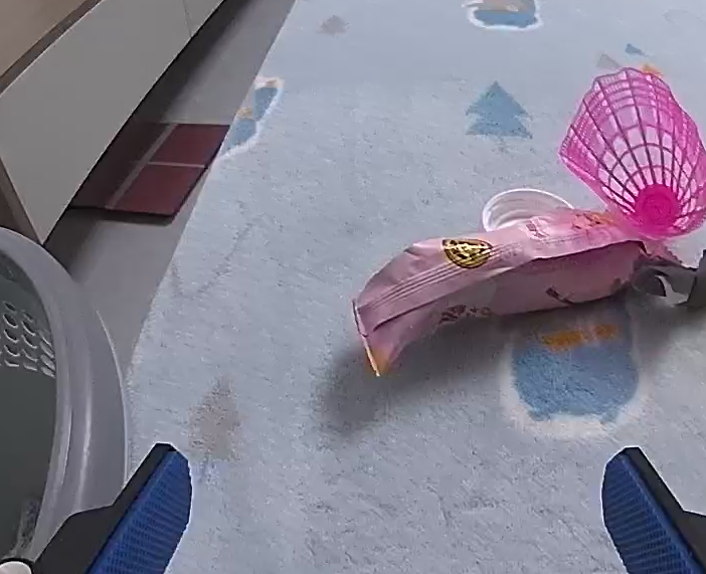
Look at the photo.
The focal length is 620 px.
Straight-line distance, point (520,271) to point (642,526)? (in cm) 11.4 centimeters
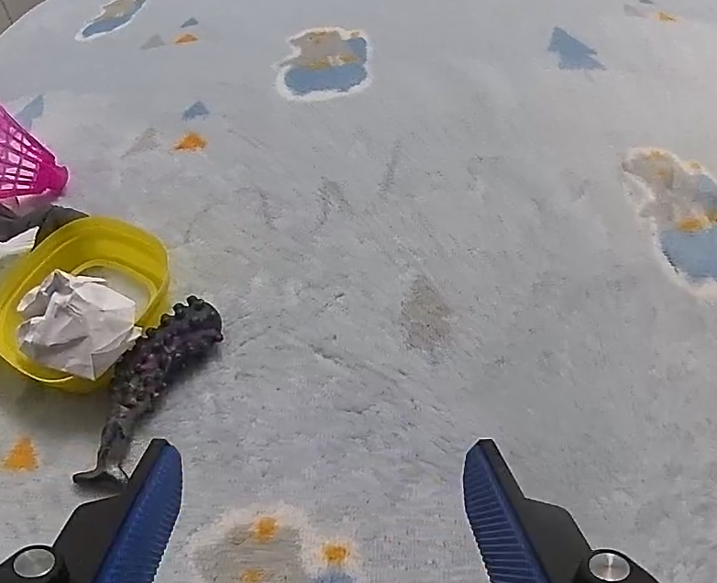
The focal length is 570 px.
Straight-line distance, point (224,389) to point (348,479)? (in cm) 5.3 centimeters
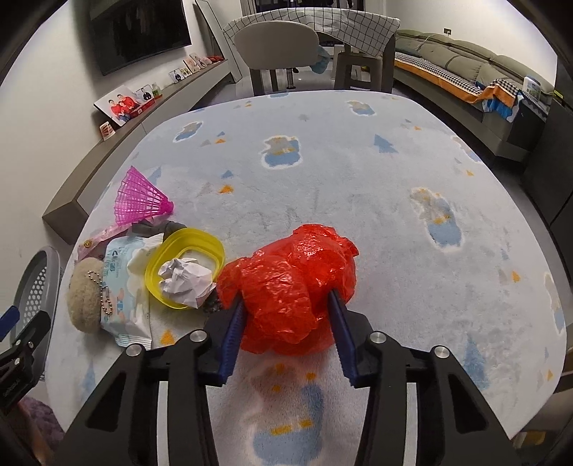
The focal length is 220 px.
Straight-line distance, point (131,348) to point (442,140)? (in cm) 46.4 centimeters
